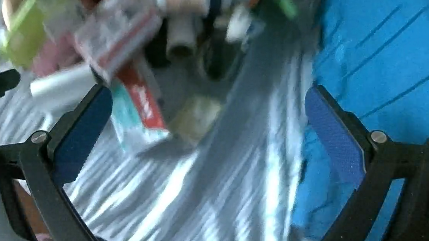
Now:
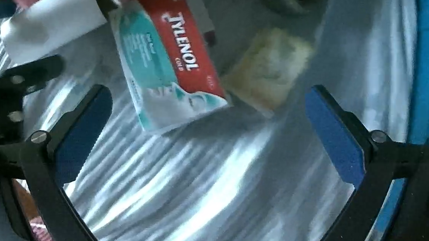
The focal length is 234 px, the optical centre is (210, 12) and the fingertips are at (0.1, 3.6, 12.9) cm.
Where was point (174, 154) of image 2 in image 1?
[141, 167]
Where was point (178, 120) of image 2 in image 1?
[143, 146]
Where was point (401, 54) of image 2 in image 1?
[295, 106]
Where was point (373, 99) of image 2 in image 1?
[273, 136]
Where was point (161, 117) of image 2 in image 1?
[134, 143]
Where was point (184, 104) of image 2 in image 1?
[146, 137]
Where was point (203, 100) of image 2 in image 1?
[157, 134]
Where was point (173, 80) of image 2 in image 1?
[140, 124]
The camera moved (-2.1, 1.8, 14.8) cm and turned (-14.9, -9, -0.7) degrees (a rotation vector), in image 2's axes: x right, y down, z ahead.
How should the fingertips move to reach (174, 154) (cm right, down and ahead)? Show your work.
Same point in image 1: (141, 167)
Lens distortion: too large to triangulate
Estimated depth ≈ 16.5 cm
Right of the camera ≈ -3.0 cm
Down from the camera ≈ 11.6 cm
From the fingertips = (right, down, depth) - fingertips = (-3.0, 11.6, 16.5) - (0.1, 3.6, 12.9) = (-3.1, 8.0, 3.6) cm
Between the fingers? no
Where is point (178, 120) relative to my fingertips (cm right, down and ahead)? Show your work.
Same point in image 1: (143, 146)
Lens distortion: too large to triangulate
Estimated depth ≈ 16.2 cm
Right of the camera ≈ -2.5 cm
Down from the camera ≈ 8.2 cm
From the fingertips = (right, down, depth) - fingertips = (-2.5, 8.2, 16.2) - (0.1, 3.6, 12.9) = (-2.6, 4.6, 3.3) cm
Between the fingers? no
